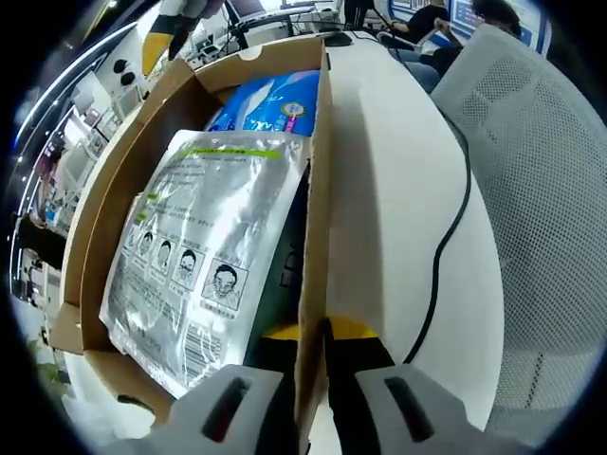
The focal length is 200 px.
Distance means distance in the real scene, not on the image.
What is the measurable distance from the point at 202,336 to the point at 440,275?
0.15 m

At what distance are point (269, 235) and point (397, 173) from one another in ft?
0.41

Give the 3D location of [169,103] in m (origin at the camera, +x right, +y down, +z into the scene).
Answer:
(-0.142, -0.125, 0.126)

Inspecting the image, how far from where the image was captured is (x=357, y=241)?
0.14 metres

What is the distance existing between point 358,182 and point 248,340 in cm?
13.5

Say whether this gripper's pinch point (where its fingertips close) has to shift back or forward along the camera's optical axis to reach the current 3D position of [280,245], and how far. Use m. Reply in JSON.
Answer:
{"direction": "back", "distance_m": 0.038}

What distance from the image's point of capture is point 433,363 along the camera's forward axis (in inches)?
3.79

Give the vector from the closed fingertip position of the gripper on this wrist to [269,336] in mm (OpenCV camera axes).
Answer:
(-18, -3, -43)

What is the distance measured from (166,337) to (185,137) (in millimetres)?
136

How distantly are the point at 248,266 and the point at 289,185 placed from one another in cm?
4.2

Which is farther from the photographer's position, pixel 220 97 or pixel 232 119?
pixel 220 97

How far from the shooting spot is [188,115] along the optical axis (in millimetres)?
154

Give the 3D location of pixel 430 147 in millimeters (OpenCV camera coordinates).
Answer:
(113, -82, 161)

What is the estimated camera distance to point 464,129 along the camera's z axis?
16.3 centimetres

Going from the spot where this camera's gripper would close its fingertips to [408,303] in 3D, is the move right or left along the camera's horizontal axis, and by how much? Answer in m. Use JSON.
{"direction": "right", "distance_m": 0.064}

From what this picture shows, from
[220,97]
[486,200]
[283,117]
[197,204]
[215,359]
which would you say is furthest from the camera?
[220,97]

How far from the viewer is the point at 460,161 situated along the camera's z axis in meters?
0.15

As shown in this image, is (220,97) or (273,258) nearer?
(273,258)

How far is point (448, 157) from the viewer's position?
0.504 feet

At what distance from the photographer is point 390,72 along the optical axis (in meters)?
0.23

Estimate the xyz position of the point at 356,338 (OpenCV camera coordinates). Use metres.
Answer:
(0.019, 0.049, 0.081)

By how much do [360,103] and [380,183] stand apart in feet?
0.40

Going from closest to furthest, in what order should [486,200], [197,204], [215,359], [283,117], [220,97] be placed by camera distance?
[215,359] → [197,204] → [283,117] → [486,200] → [220,97]

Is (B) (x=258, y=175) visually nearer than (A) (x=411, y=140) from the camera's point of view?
Yes

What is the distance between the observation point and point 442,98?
0.18 metres

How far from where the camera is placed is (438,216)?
0.442ft

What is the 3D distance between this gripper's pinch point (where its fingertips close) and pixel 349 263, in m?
0.04
